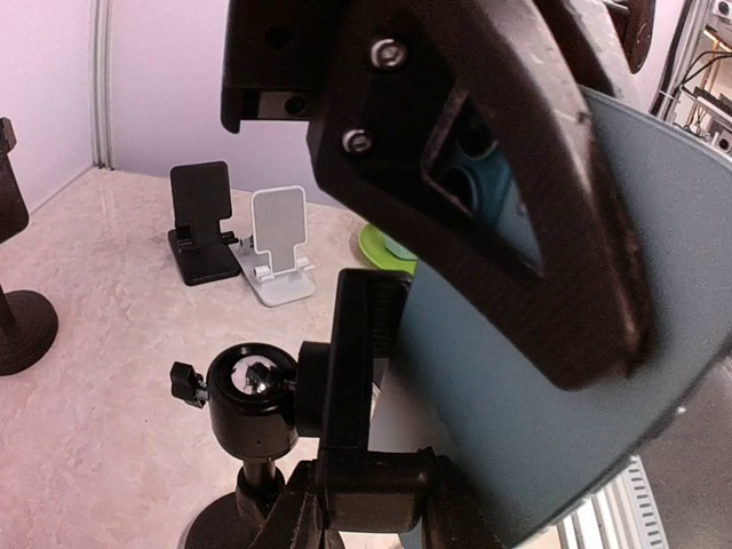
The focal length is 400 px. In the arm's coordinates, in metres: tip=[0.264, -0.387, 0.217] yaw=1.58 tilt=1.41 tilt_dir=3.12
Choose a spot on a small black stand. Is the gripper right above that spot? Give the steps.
Small black stand: at (201, 193)
Spot straight below the gripper: (372, 474)
Gap right in the picture ≈ -0.165 m
Gap up in the picture ≈ 0.350 m
Picture right, in the arm's axes = (cos(yaw), sin(yaw)) = (cos(1.58), sin(1.58)) = (-0.009, 1.000)
Picture up, in the arm's axes = (-sin(yaw), cos(yaw)) = (-1.000, -0.009)
Move = gap right · picture right + gap up · picture up = -0.165 · (-0.009, 1.000) + 0.350 · (-1.000, -0.009) = (-0.349, -0.168) m
Target = tip + move = (0.264, -0.387) + (-0.349, -0.168) = (-0.085, -0.555) m
Length of the move = √((-0.349)² + (-0.168)²) = 0.387 m
Lined up (within 0.02 m)? 0.387 ≥ 0.02, so no
